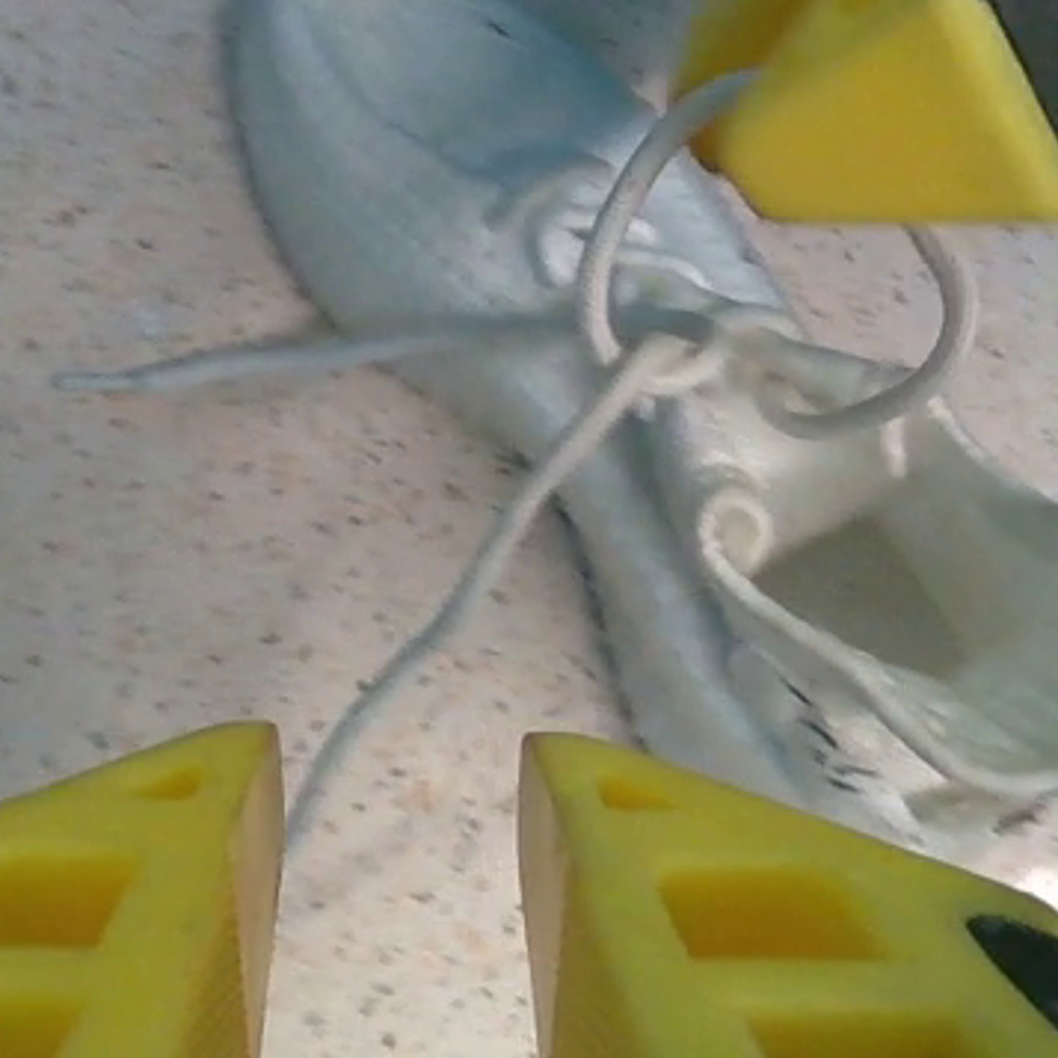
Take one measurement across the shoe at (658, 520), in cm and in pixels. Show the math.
True size: about 19.9 cm
Edges: (244, 144), (995, 825)
Size in pixels = sqrt((995 - 244)^2 + (825 - 144)^2) = 1014 px
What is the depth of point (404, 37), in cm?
26.7
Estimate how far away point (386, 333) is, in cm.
25.0
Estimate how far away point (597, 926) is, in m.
0.063
